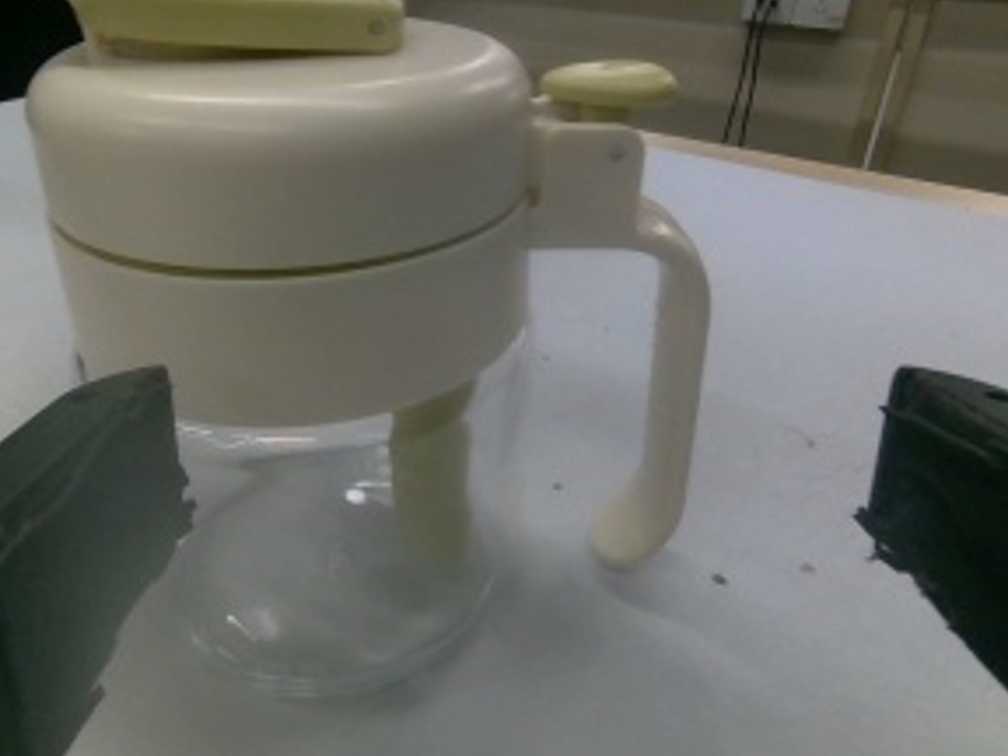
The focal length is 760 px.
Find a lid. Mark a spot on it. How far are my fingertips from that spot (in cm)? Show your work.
Where the fingertips would meet: at (513, 404), depth ≈ 11.2 cm
Lid: at (250, 145), depth ≈ 9.4 cm
Forward = object depth − fingertip depth = 9.4 − 11.2 = -1.8 cm
Right of the fingertips ≈ -3.4 cm
Down from the fingertips ≈ -3.3 cm
Straight-line distance = √(forward² + right² + down²) = √((-1.8)² + (-3.4)² + (-3.3)²) = 5.1 cm
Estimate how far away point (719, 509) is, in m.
0.20
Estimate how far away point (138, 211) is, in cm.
9.9
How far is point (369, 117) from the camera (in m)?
0.10
